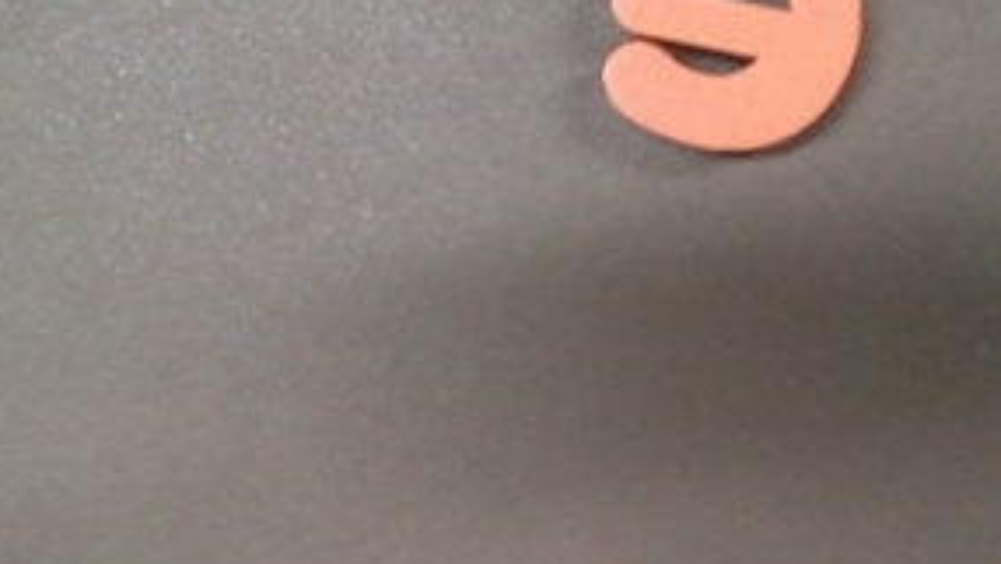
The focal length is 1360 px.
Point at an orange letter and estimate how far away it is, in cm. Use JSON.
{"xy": [803, 43], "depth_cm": 13.7}
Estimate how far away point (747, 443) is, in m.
0.151
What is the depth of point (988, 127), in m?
0.143
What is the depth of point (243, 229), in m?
0.156
